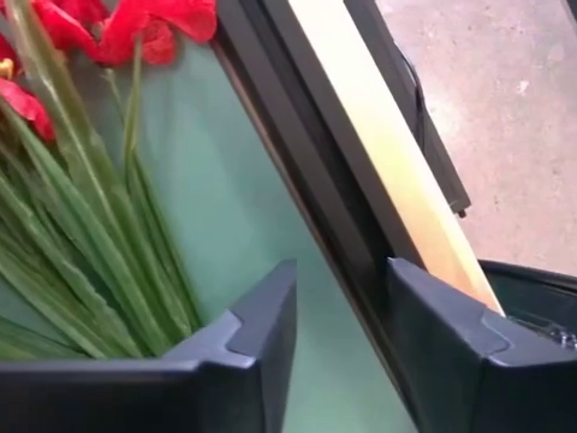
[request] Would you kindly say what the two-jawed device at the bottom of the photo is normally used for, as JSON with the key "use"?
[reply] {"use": "gripping and holding objects"}
[request] Is the spot at column 311, row 236 set back farther from the camera than the red flowers at column 33, row 111?
[reply] yep
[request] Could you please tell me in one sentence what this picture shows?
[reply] Red flowers with long green stems lie on a green surface, beside dark rail-like strips and a pale strip that run diagonally above a grey-pink floor.
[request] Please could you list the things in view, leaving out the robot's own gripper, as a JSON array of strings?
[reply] ["red flowers with green stems", "green surface", "dark rail-like strips", "pale strip", "dark cable", "grey-pink floor", "dark rounded object at the right edge"]
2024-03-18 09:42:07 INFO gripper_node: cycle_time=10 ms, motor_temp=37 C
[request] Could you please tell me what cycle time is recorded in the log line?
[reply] The recorded cycle time is 10 ms.
[request] Report the depth value at the spot at column 132, row 168.
[reply] 10.1 centimetres
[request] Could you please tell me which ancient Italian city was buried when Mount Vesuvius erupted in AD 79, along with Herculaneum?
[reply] Pompeii
